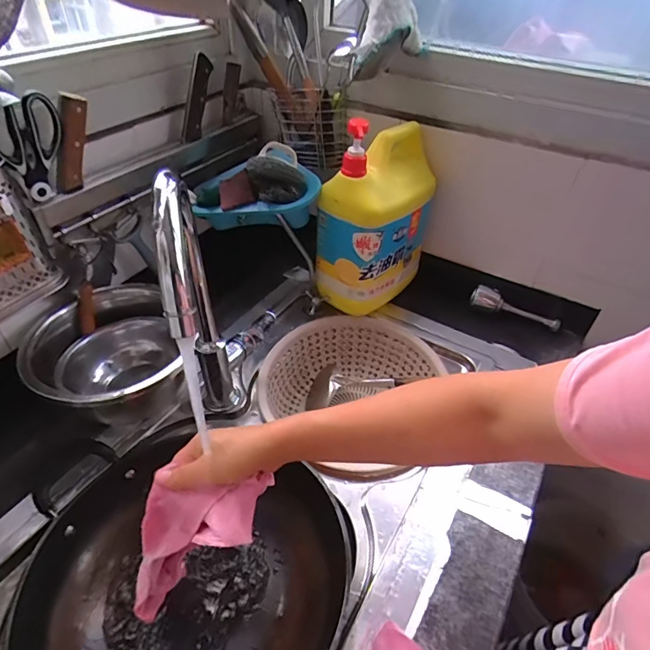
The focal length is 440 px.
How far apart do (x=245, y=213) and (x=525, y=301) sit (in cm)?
51.6

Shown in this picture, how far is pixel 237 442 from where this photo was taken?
413 mm

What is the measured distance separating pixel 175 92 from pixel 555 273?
27.31 inches

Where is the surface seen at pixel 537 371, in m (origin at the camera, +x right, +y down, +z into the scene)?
(0.167, 0.036, 0.347)

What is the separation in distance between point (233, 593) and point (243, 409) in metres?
0.238

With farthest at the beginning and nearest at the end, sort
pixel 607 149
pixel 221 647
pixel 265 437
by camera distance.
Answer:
1. pixel 607 149
2. pixel 221 647
3. pixel 265 437

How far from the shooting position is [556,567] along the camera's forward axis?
1.082 m

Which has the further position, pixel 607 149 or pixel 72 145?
pixel 607 149

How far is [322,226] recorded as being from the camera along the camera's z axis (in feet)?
2.357

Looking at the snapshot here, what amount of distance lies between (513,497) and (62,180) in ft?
2.325

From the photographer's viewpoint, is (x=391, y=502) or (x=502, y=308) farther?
(x=502, y=308)

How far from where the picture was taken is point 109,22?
0.745 m

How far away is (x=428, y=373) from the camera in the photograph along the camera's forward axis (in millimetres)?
752

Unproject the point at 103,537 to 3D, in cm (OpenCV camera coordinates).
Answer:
(-27.3, 26.2, 54.4)

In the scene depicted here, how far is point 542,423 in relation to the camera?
1.101 feet

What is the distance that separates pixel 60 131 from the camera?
21.30 inches

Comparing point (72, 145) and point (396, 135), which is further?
point (396, 135)

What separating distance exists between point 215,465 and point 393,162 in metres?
0.525

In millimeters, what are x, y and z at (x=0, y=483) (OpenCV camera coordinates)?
(-411, 200, 559)

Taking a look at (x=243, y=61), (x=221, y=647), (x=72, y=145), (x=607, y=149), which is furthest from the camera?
(x=243, y=61)

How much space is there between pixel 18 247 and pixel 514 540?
2.208ft

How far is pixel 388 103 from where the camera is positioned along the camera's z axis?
0.783 m

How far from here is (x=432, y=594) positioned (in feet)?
1.559
